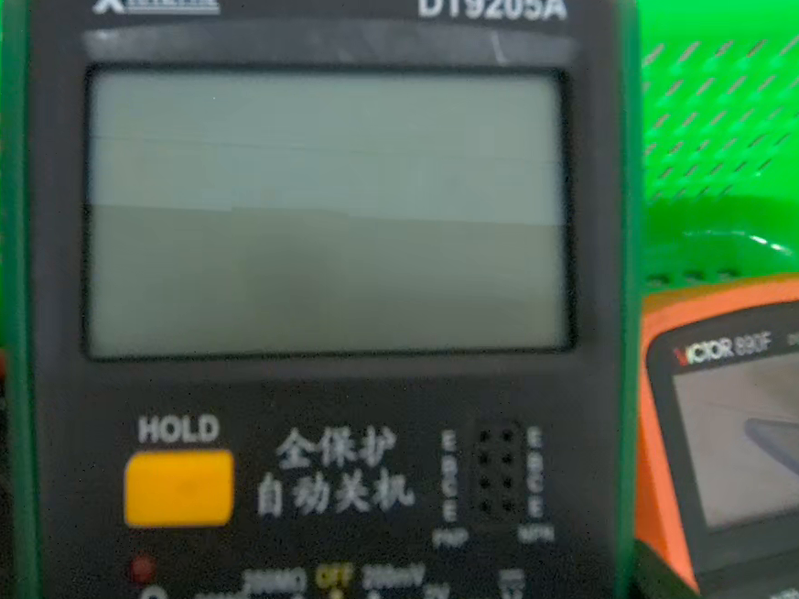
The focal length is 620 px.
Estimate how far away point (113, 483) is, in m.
0.063
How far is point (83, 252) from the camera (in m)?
0.064
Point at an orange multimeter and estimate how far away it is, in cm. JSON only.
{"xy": [797, 495], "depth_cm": 13.5}
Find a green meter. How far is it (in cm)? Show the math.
Position in the image: (321, 224)
Edges: (9, 345), (636, 345)
Size in pixels = 636 - 9 = 627 px
Physical size ≈ 6.7 cm
Depth = focal length * physical size / size in pixels = 620 * 6.7 / 627 = 6.6 cm
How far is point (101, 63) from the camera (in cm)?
6.5
